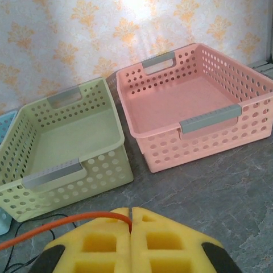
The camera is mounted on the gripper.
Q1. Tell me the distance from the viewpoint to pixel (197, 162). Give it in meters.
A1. 0.342 m

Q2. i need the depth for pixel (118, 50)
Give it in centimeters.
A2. 51.1 cm

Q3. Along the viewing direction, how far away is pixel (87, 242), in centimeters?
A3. 7.0 cm

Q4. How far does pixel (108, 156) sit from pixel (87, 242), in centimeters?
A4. 22.6 cm

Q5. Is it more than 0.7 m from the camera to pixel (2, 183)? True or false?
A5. False

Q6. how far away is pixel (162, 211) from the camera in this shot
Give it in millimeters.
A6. 292 mm

